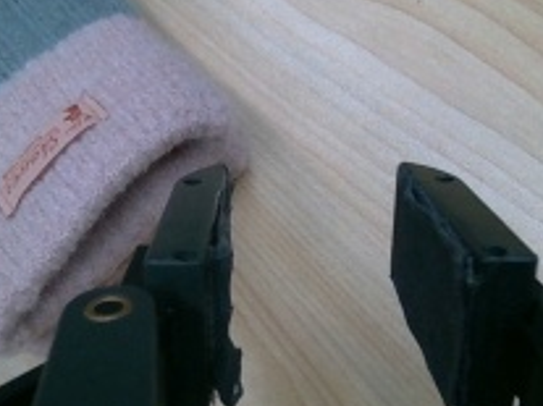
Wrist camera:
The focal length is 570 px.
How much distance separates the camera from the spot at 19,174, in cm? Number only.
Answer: 13
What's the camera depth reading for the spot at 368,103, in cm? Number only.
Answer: 17
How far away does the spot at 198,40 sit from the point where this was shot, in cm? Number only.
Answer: 18
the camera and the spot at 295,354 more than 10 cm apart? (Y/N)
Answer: Y.
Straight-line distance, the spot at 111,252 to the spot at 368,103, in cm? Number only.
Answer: 9
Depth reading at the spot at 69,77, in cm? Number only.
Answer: 14
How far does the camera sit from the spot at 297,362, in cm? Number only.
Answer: 15
